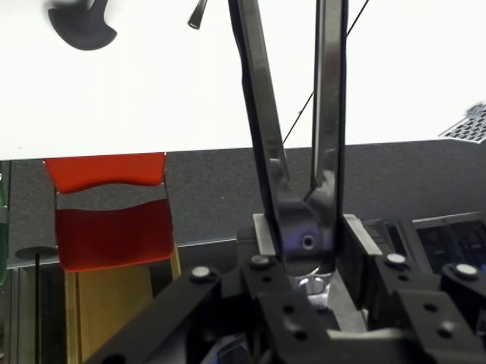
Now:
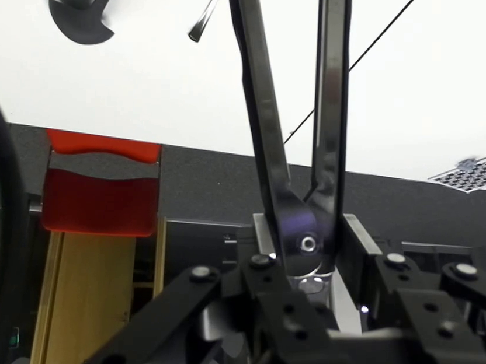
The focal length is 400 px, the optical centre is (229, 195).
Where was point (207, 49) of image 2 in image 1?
[207, 35]
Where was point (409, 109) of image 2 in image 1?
[412, 62]
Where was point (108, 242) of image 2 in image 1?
[123, 281]
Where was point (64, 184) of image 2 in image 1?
[74, 224]
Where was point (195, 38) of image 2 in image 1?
[196, 25]
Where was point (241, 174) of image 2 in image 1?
[243, 182]
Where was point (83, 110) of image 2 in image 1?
[91, 129]
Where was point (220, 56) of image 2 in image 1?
[221, 41]
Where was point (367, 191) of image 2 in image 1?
[368, 175]
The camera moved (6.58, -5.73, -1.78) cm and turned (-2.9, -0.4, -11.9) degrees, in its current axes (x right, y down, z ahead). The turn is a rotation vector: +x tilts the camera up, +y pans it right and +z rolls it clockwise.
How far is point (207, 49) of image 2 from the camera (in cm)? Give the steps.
In image 1: (207, 35)
Lens distortion: small
Without the rotation = (207, 35) rotated by (2.9, 0.4, 11.9) degrees = (246, 10)
Shift in x = 246 − 207 = 39 px
Pixels from centre = 246 − 229 = 17 px
Depth = (focal length × move right − pixels from centre × move ahead) ÷ shift = (400 × 6.58 − 17 × (-1.78)) ÷ 39 = (2632 − (-30.26)) ÷ 39 = 2662.26 ÷ 39 = 68.3 cm
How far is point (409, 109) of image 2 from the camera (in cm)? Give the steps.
In image 1: (412, 62)
Lens distortion: small
Without the rotation = (412, 62) rotated by (2.9, 0.4, 11.9) degrees = (444, 81)
Shift in x = 444 − 409 = 35 px
Pixels from centre = 444 − 229 = 215 px
Depth = (focal length × move right − pixels from centre × move ahead) ÷ shift = (400 × 6.58 − 215 × (-1.78)) ÷ 35 = (2632 − (-382.7)) ÷ 35 = 3014.7 ÷ 35 = 86.1 cm
